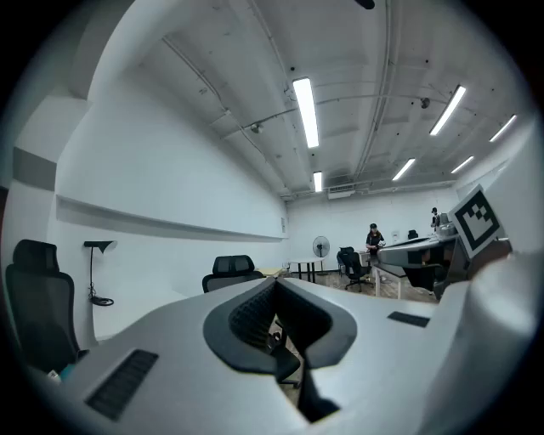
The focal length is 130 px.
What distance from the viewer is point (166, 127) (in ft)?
3.330

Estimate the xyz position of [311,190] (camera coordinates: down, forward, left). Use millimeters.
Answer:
(-876, 4353, -1379)

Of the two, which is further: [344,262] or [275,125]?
[344,262]

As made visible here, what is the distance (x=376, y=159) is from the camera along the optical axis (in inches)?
124.69

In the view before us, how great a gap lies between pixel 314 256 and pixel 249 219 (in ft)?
10.530

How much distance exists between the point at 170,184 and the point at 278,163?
2620 millimetres

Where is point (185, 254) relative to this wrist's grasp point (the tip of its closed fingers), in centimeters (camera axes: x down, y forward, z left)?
(39.9, 117.7, 101.1)

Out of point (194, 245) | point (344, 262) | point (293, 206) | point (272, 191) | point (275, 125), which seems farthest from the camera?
point (293, 206)

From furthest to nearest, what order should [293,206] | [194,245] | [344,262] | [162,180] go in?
[293,206] → [344,262] → [194,245] → [162,180]

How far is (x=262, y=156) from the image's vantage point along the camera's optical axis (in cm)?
260.8

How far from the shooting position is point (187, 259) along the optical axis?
50.90 inches

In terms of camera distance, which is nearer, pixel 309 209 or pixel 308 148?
pixel 308 148

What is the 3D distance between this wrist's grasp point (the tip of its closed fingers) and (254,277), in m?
1.087

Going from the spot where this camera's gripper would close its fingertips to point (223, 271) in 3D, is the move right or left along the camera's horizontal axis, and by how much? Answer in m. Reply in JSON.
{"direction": "left", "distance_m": 0.413}

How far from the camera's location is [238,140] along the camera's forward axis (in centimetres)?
210.7

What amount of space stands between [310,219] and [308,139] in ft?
11.241

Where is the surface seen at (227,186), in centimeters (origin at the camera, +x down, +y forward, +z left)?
(-47.5, 199.5, 73.3)

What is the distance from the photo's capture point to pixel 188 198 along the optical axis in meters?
1.304

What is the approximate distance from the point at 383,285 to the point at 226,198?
3.690 m

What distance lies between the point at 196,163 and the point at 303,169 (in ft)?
9.254

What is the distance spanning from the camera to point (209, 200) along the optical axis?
1.611 meters

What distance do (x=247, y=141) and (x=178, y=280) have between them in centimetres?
240.4

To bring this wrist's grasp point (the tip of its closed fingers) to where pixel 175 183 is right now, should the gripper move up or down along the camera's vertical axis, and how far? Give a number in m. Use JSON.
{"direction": "up", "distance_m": 0.393}

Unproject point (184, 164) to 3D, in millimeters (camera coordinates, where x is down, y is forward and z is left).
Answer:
(-601, 1268, 1034)

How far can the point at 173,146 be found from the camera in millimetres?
1134

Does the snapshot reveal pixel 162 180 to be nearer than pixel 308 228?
Yes

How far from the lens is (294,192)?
469.5cm
